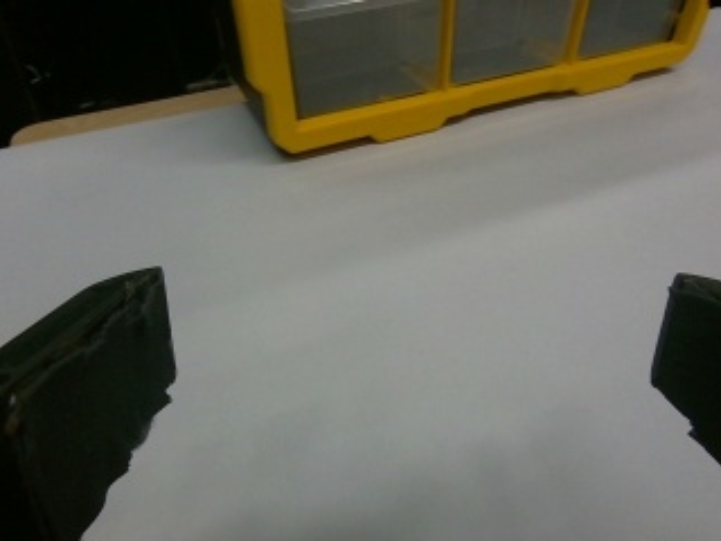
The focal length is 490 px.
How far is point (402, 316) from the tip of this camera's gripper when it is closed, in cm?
12.7

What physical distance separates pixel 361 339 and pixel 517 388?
7.2cm

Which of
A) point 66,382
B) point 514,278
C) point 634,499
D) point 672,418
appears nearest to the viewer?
point 66,382

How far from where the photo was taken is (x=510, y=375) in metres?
0.211

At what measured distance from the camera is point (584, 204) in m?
0.301

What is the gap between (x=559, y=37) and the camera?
0.390m

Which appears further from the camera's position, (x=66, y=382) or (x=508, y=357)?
(x=508, y=357)

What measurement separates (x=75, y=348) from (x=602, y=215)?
295 mm

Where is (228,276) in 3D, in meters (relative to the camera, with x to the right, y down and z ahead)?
(-0.071, 0.003, 0.266)

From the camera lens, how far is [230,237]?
29.0 centimetres

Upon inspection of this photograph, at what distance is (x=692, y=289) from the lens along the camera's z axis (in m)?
0.081

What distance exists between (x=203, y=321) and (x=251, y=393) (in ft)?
0.170

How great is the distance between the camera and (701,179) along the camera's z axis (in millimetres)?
317

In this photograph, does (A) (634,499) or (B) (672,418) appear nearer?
(A) (634,499)

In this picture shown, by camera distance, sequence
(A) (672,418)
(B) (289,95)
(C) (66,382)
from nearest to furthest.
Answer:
1. (C) (66,382)
2. (A) (672,418)
3. (B) (289,95)

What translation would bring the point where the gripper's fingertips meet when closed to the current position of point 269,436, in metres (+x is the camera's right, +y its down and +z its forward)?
(-0.048, 0.058, 0.082)

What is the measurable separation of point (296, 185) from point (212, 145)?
3.65 inches

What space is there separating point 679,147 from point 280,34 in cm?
28.9

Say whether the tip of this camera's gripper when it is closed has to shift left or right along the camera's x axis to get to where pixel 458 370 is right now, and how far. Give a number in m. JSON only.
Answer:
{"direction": "right", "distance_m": 0.032}

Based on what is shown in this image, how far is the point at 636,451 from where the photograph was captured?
18.3 centimetres

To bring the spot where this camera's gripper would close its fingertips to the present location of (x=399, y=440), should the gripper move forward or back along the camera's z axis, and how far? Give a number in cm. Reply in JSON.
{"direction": "forward", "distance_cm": 7.8}

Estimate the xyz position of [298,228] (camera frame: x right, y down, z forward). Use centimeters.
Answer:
(-3.7, -2.5, 29.4)

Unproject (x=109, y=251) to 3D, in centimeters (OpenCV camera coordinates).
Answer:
(-14.6, -1.1, 28.6)

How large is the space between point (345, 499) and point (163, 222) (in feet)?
0.680

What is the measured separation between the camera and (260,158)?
35.8 centimetres

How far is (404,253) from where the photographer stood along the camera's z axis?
274 mm

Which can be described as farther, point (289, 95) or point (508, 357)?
point (289, 95)
